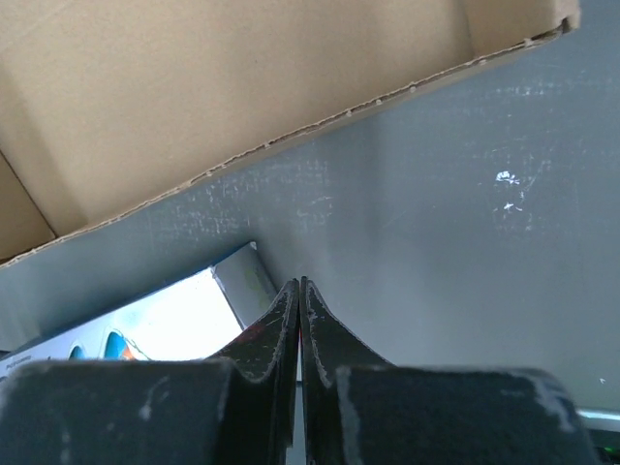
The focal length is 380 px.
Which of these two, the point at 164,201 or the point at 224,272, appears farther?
the point at 164,201

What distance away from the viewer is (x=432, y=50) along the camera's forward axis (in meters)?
0.14

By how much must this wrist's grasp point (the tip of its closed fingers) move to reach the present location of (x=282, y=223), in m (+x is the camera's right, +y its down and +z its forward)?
(-0.010, -0.026, 0.038)

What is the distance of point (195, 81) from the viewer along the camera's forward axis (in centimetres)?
17.1

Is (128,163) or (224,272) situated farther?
(128,163)

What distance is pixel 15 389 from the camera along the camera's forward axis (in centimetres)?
3.2

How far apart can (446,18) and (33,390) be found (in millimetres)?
161

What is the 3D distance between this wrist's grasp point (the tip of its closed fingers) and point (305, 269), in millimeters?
44

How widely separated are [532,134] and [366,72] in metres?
0.07

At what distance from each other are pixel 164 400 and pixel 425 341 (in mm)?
178

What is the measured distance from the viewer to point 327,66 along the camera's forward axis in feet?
0.51

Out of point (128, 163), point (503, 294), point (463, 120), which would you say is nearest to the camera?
point (463, 120)

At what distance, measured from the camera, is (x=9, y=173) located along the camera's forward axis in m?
0.21

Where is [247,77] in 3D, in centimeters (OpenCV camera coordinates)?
(-2.7, -6.9, 16.5)

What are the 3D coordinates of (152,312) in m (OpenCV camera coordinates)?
(-0.073, 0.035, 0.175)

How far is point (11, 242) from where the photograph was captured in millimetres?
199

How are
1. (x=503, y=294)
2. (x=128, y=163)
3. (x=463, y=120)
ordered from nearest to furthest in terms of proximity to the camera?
(x=463, y=120)
(x=503, y=294)
(x=128, y=163)

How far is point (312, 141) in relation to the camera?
170mm

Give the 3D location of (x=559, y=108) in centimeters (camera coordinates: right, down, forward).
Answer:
(9.5, -4.8, 14.2)

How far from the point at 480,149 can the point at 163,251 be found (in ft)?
0.55

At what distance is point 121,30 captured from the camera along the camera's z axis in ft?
0.56

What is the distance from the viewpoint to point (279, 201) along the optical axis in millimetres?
184

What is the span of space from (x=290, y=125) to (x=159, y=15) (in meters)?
0.07

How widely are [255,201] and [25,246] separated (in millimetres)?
132

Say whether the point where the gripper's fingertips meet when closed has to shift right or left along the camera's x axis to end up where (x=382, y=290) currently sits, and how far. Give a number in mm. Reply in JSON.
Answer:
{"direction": "right", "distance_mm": 39}

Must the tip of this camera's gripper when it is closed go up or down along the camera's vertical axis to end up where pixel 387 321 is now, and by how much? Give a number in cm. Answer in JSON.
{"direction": "down", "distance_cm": 2.3}
